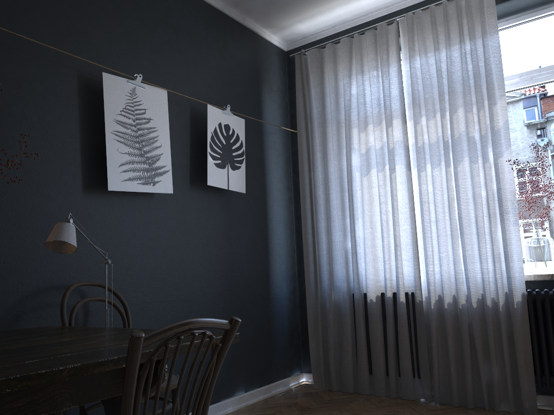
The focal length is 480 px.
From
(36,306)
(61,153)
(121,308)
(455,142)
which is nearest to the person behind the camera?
(36,306)

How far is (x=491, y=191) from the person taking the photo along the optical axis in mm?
3091

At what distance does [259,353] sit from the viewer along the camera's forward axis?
11.9 ft

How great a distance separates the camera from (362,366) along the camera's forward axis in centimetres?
355

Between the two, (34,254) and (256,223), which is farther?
(256,223)

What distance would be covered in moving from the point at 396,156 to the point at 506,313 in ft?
4.29

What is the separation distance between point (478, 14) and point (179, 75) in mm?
2083

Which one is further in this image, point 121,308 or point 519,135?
point 519,135

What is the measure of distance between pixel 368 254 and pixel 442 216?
62 cm

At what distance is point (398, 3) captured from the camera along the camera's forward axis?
12.4 feet

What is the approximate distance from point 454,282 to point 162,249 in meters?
1.93

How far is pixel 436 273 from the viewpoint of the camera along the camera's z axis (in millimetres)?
3301

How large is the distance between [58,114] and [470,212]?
8.46ft

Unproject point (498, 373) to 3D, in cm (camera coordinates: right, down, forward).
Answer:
(139, 99, 301)

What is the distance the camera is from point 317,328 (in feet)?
12.4

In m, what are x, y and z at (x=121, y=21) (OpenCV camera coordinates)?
(-0.94, -1.17, 2.90)

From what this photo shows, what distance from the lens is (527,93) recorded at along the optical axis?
3.41 metres

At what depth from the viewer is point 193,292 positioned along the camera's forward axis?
314 cm

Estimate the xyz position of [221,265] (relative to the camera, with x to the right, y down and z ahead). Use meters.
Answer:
(-0.39, 0.36, 3.39)

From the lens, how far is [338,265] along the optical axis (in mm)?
3773

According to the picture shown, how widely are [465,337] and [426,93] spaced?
1.69m

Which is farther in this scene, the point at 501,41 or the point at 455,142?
the point at 501,41

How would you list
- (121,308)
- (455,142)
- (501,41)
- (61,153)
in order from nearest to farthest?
(61,153) → (121,308) → (455,142) → (501,41)
